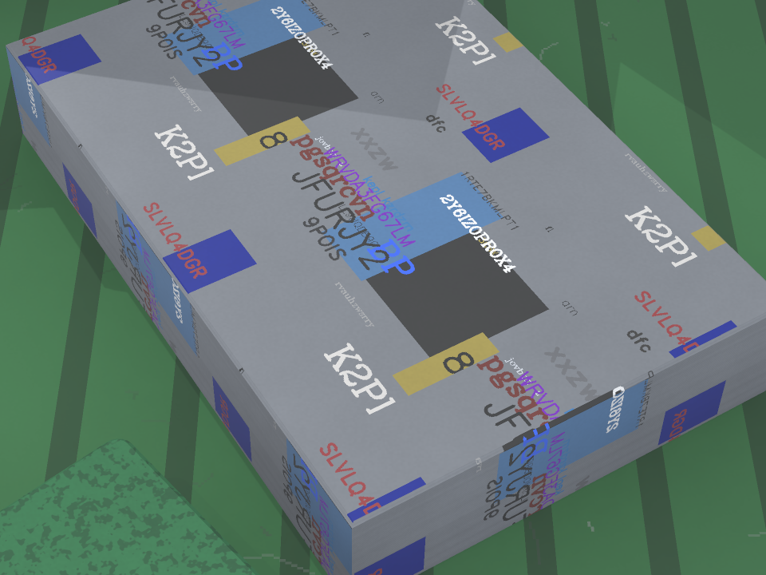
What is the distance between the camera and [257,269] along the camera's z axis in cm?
35.9

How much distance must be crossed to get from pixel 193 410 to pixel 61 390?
0.100 feet

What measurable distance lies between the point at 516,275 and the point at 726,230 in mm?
78

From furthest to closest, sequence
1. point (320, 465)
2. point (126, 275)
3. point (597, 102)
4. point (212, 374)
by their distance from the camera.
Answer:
1. point (597, 102)
2. point (126, 275)
3. point (212, 374)
4. point (320, 465)

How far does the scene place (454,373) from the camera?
0.34m

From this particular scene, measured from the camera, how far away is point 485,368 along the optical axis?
34.2 centimetres

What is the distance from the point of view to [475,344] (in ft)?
1.14

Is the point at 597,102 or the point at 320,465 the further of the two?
the point at 597,102

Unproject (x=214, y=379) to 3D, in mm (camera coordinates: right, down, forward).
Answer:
(-36, 20, 361)

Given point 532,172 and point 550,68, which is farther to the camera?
point 550,68

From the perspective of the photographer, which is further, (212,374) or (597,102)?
(597,102)

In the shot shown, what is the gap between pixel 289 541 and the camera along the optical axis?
0.35 metres

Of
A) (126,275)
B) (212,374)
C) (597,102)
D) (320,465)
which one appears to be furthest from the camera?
(597,102)

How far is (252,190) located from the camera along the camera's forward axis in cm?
37.5

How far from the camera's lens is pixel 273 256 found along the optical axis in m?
0.36

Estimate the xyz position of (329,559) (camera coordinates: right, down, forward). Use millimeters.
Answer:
(-11, 55, 338)

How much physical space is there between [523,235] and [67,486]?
11.3 centimetres

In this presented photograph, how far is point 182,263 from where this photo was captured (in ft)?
1.18

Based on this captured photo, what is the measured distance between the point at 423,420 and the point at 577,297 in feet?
0.15

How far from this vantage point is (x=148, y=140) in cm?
38.6

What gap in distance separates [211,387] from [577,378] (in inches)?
3.21

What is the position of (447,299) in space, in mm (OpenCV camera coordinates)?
(14, 3, 354)

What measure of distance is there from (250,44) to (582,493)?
13.8 cm
